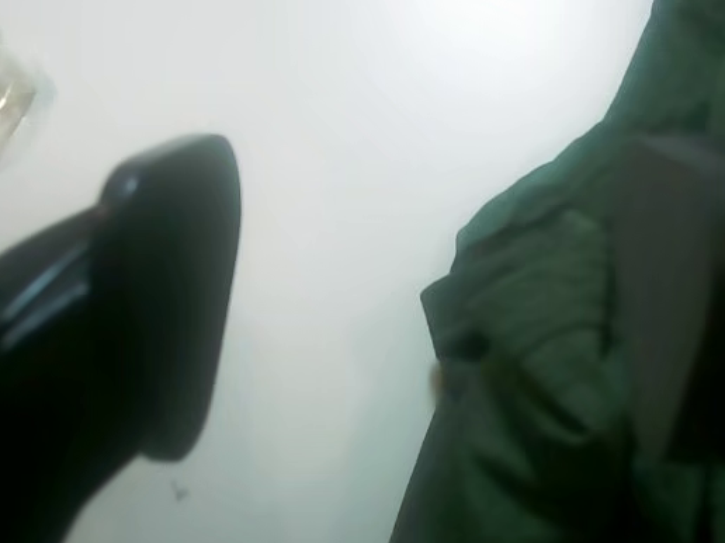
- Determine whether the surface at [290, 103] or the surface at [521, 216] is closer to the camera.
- The surface at [521, 216]
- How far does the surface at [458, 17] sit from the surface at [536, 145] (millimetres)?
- Approximately 68 mm
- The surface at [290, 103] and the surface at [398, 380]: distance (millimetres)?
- Approximately 124 mm
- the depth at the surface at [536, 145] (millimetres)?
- Approximately 280 mm
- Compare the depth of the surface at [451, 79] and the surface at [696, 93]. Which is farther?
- The surface at [451, 79]
